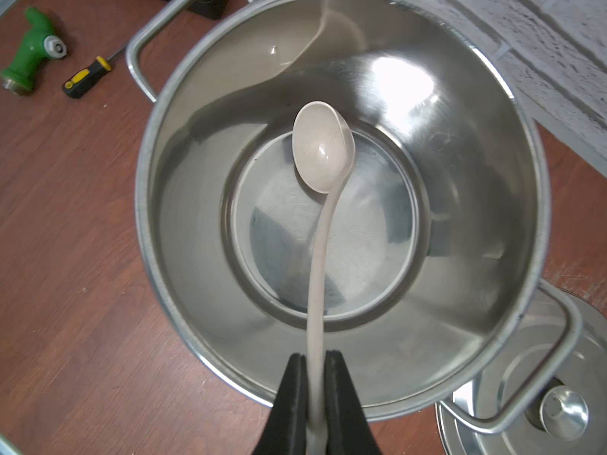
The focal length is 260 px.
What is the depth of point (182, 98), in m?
0.17
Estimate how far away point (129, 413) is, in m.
0.29
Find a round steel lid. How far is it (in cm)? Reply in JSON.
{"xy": [595, 381], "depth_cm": 31.5}
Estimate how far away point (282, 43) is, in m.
0.21
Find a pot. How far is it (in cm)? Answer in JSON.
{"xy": [439, 155], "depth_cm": 25.8}
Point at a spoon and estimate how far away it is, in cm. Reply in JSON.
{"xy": [322, 141], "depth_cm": 25.9}
